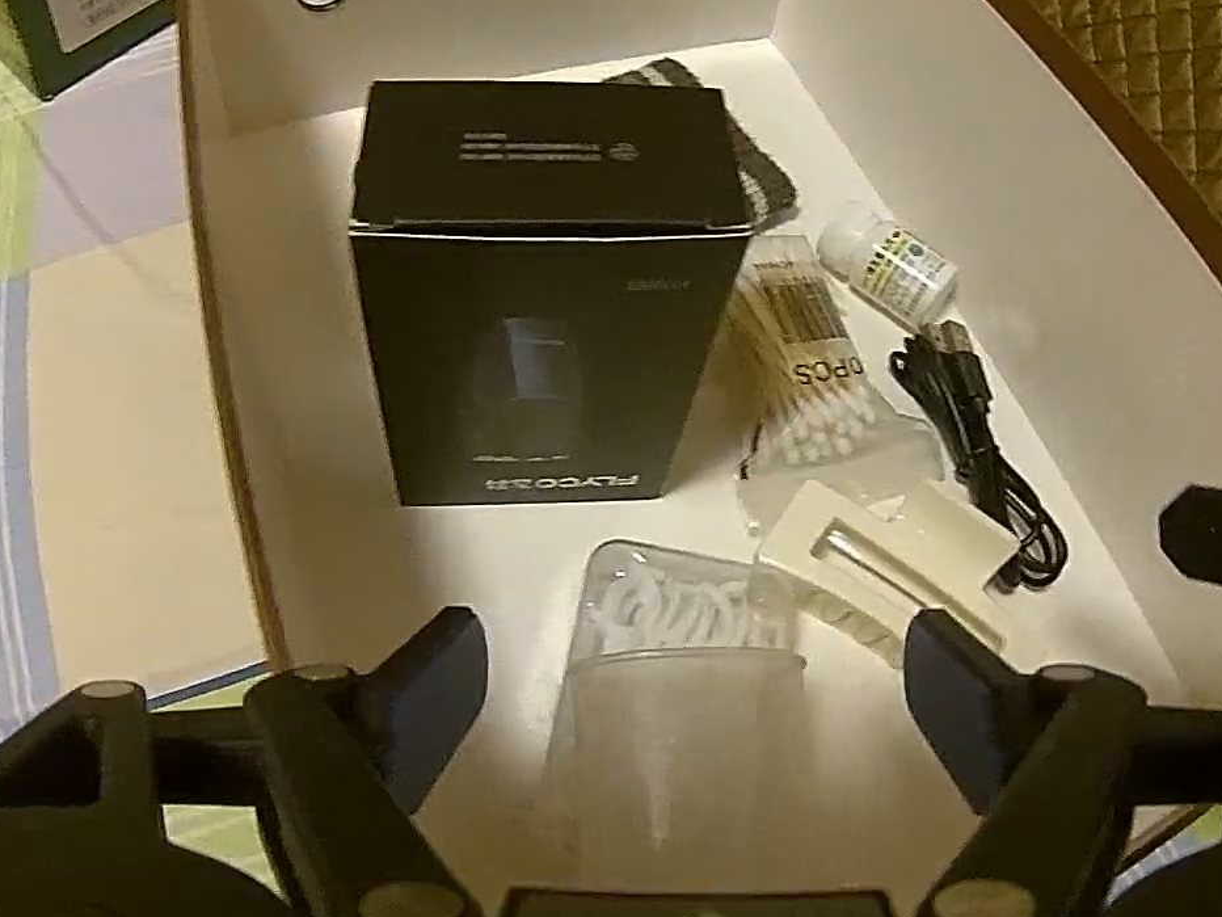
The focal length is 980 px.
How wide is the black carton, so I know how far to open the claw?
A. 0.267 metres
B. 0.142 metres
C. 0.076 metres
C
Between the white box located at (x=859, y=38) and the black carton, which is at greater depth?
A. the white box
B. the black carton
A
